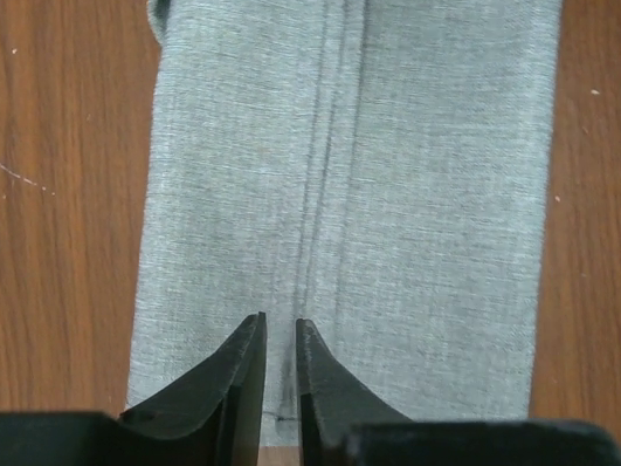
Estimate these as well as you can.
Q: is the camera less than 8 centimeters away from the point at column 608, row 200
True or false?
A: False
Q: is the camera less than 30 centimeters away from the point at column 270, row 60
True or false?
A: True
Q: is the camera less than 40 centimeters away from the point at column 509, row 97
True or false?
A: True
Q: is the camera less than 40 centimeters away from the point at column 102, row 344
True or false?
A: True
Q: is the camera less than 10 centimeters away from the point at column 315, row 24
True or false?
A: False
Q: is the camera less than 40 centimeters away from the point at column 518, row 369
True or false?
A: True
